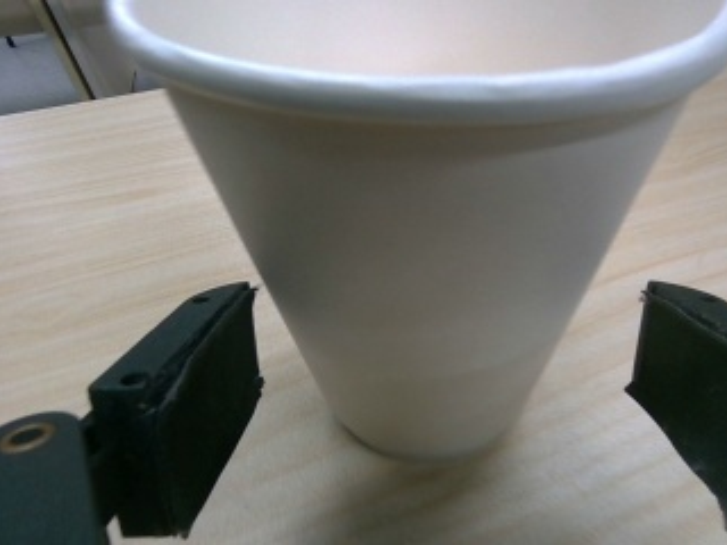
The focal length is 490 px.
### Give a pixel on a white paper cup, and its distance along the optical axis in centimetres.
(425, 228), 6.3 centimetres

### Give me the range from the camera to pixel (596, 387). Answer in centimetres.
Maybe 13.8 centimetres.

